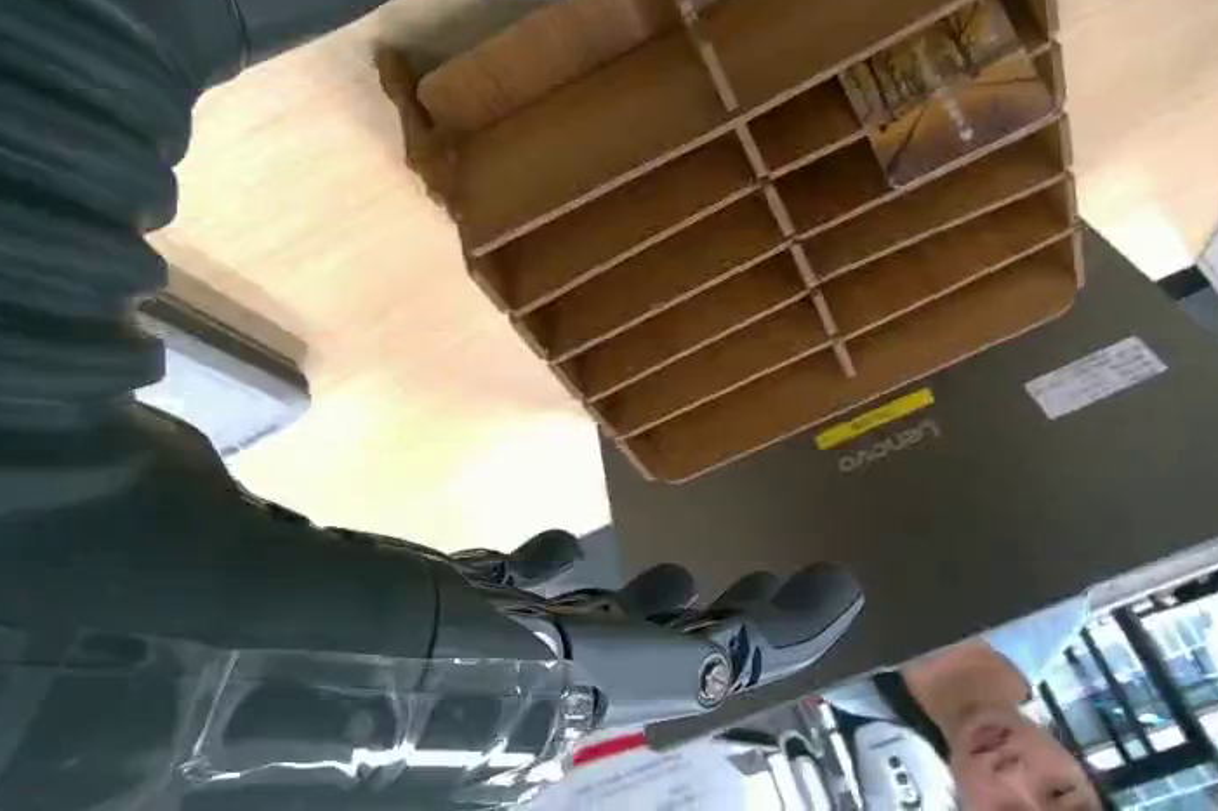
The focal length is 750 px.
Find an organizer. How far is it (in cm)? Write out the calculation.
Position in the image: (765, 212)
Edges: (504, 311), (1061, 66)
Span in the image = sqrt((1061 - 504)^2 + (311 - 66)^2) = 609 px
Physical span ≈ 20.4 cm
Depth = focal length * physical span / span in the image = 750 * 20.4 / 609 = 25.1 cm
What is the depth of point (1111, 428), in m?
0.392
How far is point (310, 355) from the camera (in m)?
0.392
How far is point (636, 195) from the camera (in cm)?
26.8
